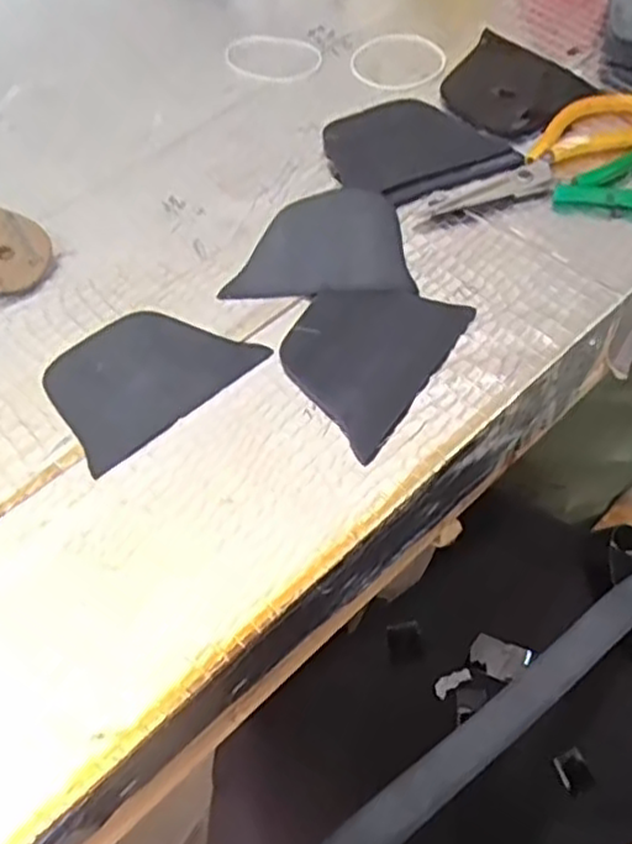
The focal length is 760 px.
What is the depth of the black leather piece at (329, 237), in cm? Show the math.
Endpoints: (218, 296), (417, 288)
Physical span ≈ 12.6 cm
Apparent span = √((417 − 218)² + (296 − 288)²) = 199 px
Depth = focal length × physical span ÷ apparent span = 760 × 12.6 ÷ 199 = 48.1 cm
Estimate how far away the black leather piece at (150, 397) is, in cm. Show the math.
Endpoints: (89, 472), (269, 348)
Physical span ≈ 12.6 cm
Apparent span = √((269 − 89)² + (472 − 348)²) = 219 px
Depth = focal length × physical span ÷ apparent span = 760 × 12.6 ÷ 219 = 43.7 cm
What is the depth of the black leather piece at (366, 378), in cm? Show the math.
Endpoints: (471, 307), (358, 461)
Physical span ≈ 11.0 cm
Apparent span = √((471 − 358)² + (461 − 307)²) = 191 px
Depth = focal length × physical span ÷ apparent span = 760 × 11.0 ÷ 191 = 43.8 cm
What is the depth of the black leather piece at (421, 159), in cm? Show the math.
Endpoints: (322, 133), (521, 161)
Physical span ≈ 13.9 cm
Apparent span = √((521 − 322)² + (161 − 133)²) = 201 px
Depth = focal length × physical span ÷ apparent span = 760 × 13.9 ÷ 201 = 52.6 cm
